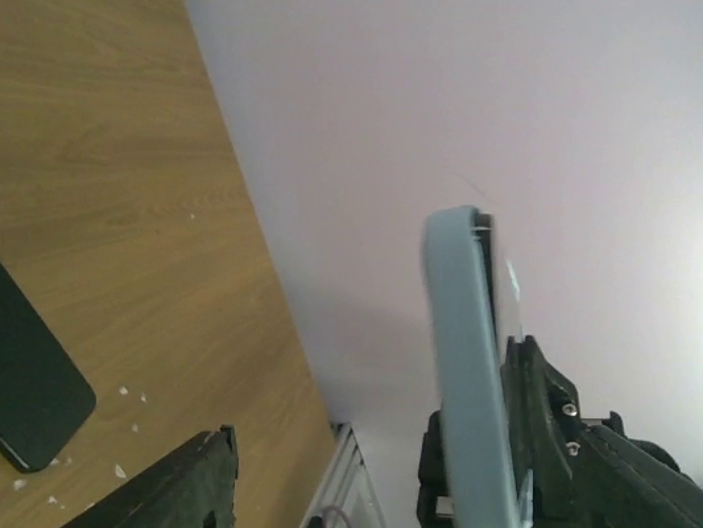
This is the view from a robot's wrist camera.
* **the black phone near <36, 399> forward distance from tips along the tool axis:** 192 mm
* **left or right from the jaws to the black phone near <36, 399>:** left
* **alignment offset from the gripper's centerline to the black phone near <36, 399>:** 235 mm left, 143 mm down
